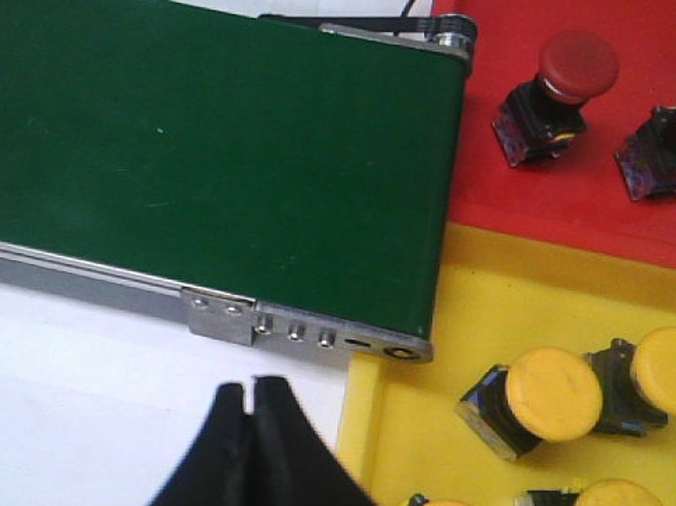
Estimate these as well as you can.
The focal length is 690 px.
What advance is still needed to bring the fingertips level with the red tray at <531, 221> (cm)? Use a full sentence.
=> Ignoring sideways offset, the red tray at <531, 221> is ahead of the fingertips along the gripper's axis by 24.1 centimeters.
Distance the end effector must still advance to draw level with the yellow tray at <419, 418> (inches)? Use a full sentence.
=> The forward distance from the fingertips along the approach axis to the yellow tray at <419, 418> is 7.8 inches.
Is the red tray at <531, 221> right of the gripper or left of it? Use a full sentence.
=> Horizontally, the red tray at <531, 221> is offset from the gripper to the right.
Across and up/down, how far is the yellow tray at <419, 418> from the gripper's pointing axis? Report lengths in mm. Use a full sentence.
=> The sideways and vertical offset from the gripper's axis to the yellow tray at <419, 418> is 83 millimeters right and 133 millimeters down.
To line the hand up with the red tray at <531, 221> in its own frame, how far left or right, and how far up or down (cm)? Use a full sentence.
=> In the gripper frame, pointing the fingers straight at the red tray at <531, 221> calls for a shift of 14.2 centimeters right and 4.2 centimeters down.
